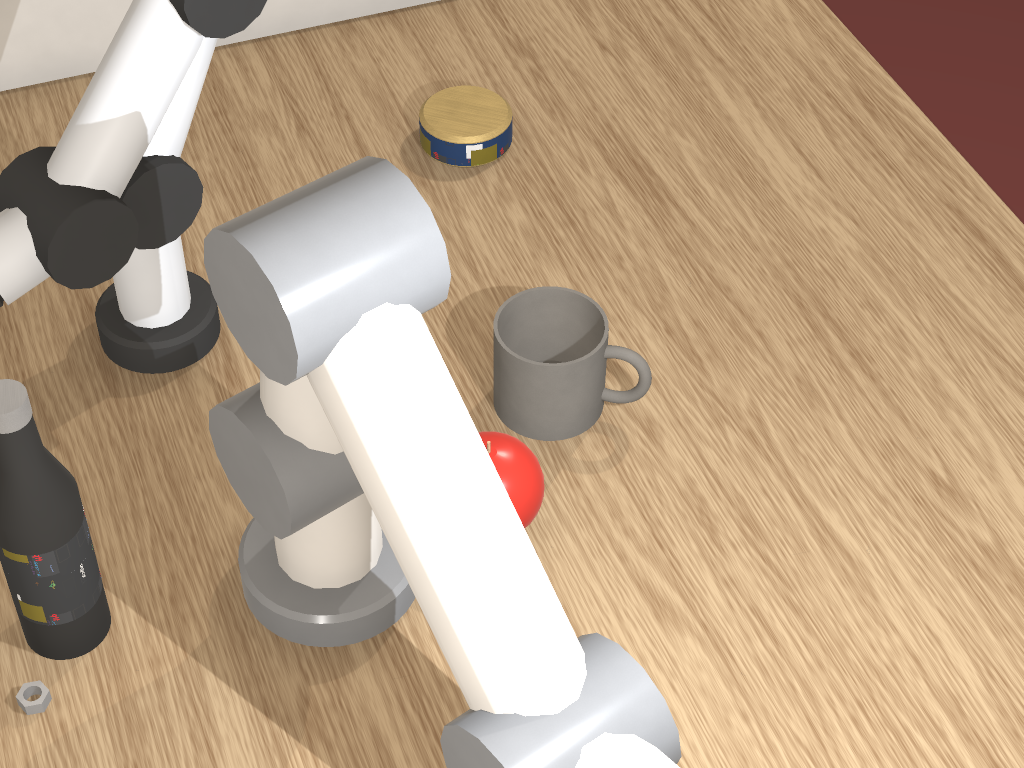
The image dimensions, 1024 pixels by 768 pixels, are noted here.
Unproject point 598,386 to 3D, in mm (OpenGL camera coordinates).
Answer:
(66, -2, -1337)

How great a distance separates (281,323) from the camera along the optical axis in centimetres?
95.9

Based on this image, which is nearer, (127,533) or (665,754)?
(665,754)

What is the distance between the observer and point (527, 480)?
1241 mm

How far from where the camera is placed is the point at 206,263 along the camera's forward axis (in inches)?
39.83

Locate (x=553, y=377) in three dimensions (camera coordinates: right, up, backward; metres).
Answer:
(0.031, 0.005, -1.301)

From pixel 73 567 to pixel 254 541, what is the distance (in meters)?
0.14

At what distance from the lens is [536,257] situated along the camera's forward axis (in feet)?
4.92

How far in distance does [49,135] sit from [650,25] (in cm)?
59.5

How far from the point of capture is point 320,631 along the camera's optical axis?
1196 mm

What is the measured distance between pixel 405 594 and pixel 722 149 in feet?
1.96

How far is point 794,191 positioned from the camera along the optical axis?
1565 mm

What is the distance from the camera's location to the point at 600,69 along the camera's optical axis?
1692mm

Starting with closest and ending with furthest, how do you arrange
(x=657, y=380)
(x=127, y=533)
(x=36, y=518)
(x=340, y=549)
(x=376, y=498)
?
(x=376, y=498) → (x=36, y=518) → (x=340, y=549) → (x=127, y=533) → (x=657, y=380)

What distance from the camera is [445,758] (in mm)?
1054

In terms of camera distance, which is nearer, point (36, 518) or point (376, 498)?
point (376, 498)

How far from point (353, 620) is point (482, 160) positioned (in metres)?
0.54
